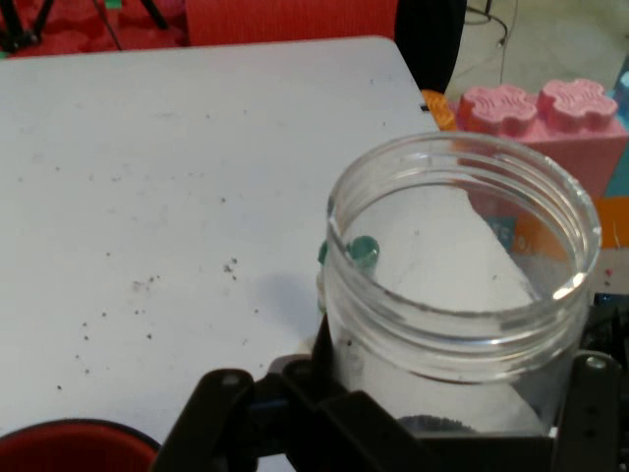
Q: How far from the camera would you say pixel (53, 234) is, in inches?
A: 20.8 in
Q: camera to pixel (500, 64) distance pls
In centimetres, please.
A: 190.2 cm
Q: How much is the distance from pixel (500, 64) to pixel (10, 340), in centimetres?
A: 178.2 cm
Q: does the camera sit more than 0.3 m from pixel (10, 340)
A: Yep
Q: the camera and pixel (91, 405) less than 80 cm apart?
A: Yep
